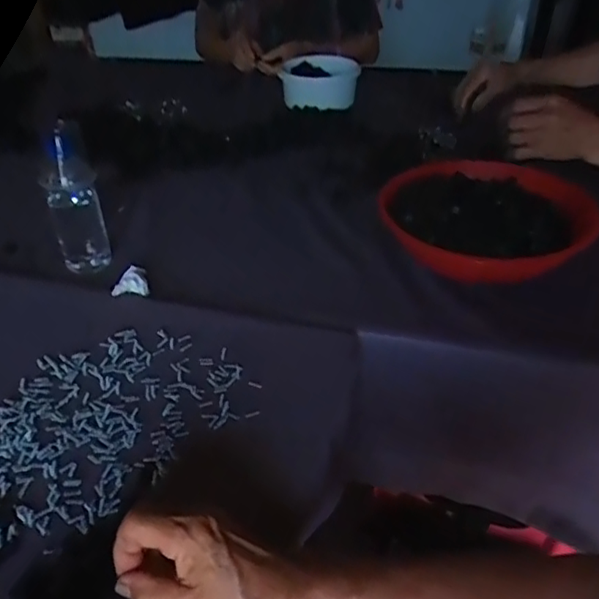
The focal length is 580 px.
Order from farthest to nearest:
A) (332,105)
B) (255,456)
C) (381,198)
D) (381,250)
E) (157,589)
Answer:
(332,105)
(381,250)
(381,198)
(255,456)
(157,589)

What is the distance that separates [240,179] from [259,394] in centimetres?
43.0

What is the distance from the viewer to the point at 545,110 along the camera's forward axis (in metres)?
0.649

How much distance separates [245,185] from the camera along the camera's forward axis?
0.872 m

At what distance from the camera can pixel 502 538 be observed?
932mm

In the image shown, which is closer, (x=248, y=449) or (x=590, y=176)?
(x=248, y=449)

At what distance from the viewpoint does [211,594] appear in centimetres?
35.0

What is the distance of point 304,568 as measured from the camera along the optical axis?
377 millimetres

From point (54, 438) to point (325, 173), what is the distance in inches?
26.03

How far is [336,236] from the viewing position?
80.5 centimetres

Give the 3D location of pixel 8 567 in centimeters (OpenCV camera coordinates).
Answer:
(-20.9, 19.2, 41.8)

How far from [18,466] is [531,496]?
22.20 inches

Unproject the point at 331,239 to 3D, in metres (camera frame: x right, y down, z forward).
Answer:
(0.043, -0.082, 0.794)

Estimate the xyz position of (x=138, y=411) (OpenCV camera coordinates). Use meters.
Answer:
(-0.149, 0.103, 0.536)

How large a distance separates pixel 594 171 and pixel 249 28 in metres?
1.011

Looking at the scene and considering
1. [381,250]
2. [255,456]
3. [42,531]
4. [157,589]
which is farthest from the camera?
[381,250]

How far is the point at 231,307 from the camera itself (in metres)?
0.756

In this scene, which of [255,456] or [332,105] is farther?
[332,105]

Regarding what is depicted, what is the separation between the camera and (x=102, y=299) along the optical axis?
0.668m

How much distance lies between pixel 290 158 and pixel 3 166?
454mm

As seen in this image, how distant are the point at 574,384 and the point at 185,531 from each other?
43.2 centimetres

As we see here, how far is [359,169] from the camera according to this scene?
95.6 cm

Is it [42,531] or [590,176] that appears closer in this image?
[42,531]
